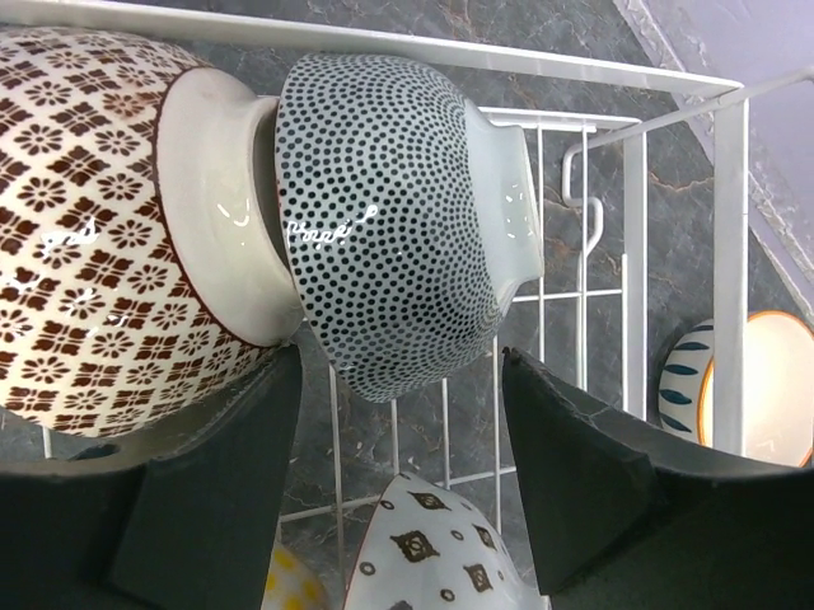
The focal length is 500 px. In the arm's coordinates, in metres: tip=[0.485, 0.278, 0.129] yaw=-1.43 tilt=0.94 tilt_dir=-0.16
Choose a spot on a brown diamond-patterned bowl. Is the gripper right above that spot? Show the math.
Brown diamond-patterned bowl: at (148, 292)
Spot straight below the gripper: (400, 362)
Gap right in the image ≈ -0.066 m
Gap up in the image ≈ 0.020 m
Image right, in the arm's axes = (cos(yaw), sin(yaw)) = (cos(-1.43), sin(-1.43)) = (0.140, -0.990)
Image up, in the arm's axes = (-sin(yaw), cos(yaw)) = (0.990, 0.140)
Move = gap right · image right + gap up · image up = -0.066 · (0.140, -0.990) + 0.020 · (0.990, 0.140) = (0.011, 0.068) m
Goal = tip + move = (0.485, 0.278) + (0.011, 0.068) = (0.496, 0.346) m
Distance to move = √(0.011² + 0.068²) = 0.069 m
Lined up (within 0.02 m)? 0.069 ≥ 0.02, so no
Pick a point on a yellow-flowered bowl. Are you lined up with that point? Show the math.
Yellow-flowered bowl: at (295, 587)
Spot straight below the gripper: (400, 362)
Gap right in the image ≈ -0.030 m
Gap up in the image ≈ -0.070 m
Image right, in the arm's axes = (cos(yaw), sin(yaw)) = (cos(-1.43), sin(-1.43)) = (0.140, -0.990)
Image up, in the arm's axes = (-sin(yaw), cos(yaw)) = (0.990, 0.140)
Move = gap right · image right + gap up · image up = -0.030 · (0.140, -0.990) + (-0.070) · (0.990, 0.140) = (-0.073, 0.020) m
Goal = tip + move = (0.485, 0.278) + (-0.073, 0.020) = (0.412, 0.298) m
Distance to move = √((-0.073)² + 0.020²) = 0.076 m
Lined up (within 0.02 m)? 0.076 ≥ 0.02, so no
